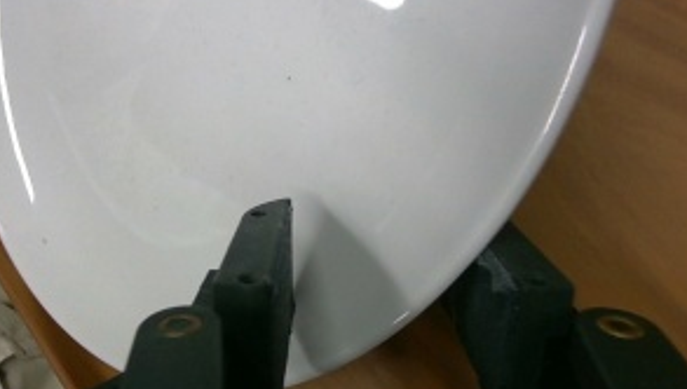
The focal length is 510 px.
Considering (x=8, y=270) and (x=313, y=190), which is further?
(x=8, y=270)

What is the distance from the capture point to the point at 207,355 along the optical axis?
0.06 m

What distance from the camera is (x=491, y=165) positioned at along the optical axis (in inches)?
3.09

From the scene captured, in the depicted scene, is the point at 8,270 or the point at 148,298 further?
the point at 8,270

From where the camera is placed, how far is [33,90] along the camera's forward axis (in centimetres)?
16.4

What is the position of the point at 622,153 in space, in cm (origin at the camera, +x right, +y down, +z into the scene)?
(6.2, -0.9, 11.5)

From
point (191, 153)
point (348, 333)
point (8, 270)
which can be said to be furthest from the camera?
point (8, 270)

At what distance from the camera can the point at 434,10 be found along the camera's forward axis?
8.8 centimetres

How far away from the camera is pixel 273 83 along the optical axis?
11.2 centimetres

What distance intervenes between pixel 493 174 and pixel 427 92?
1.9 cm

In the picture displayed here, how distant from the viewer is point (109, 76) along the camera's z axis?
0.15 meters

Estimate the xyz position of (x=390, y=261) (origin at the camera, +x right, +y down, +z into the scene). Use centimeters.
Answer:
(0.8, 1.2, 8.8)

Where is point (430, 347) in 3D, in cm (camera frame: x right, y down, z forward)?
(2.1, 3.6, 12.0)

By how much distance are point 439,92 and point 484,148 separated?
0.01 metres

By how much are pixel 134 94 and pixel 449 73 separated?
100mm

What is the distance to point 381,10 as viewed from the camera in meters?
0.10

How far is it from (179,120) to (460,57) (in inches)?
3.16

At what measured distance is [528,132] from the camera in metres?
0.07

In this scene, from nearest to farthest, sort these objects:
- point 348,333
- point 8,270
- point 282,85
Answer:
1. point 348,333
2. point 282,85
3. point 8,270

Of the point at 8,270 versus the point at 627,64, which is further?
the point at 8,270

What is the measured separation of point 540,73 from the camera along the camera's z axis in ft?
0.24

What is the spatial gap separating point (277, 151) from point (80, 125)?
0.276ft

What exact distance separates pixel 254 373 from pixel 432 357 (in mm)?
60
